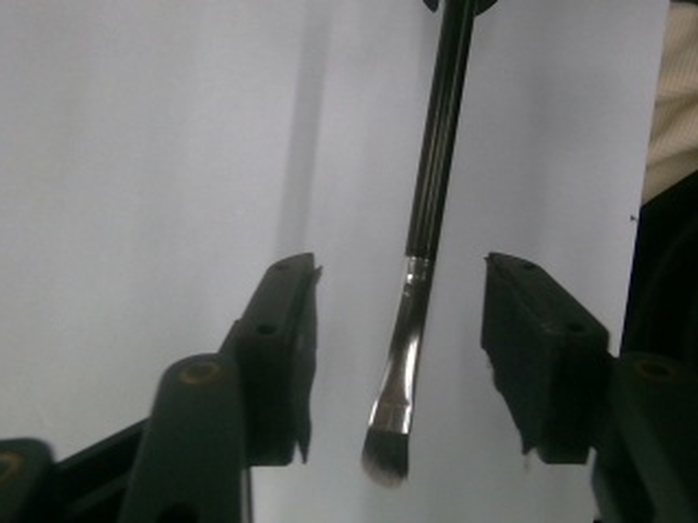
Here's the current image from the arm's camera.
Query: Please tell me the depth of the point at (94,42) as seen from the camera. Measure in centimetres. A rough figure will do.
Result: 15 cm
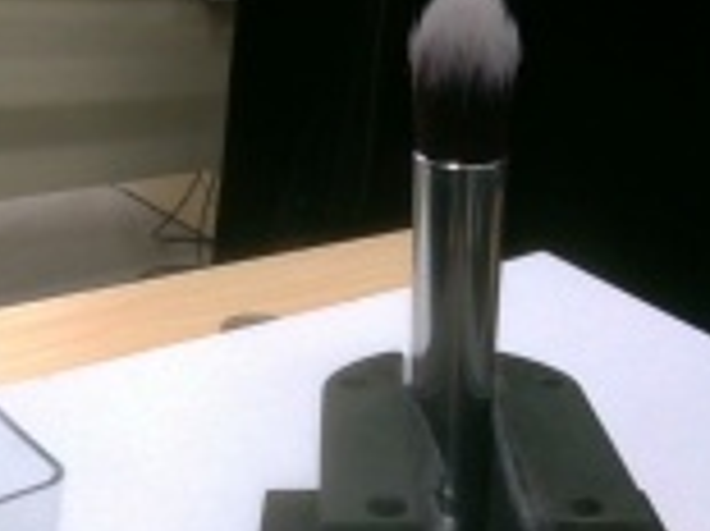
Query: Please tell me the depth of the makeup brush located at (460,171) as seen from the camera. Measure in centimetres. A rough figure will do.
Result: 9 cm
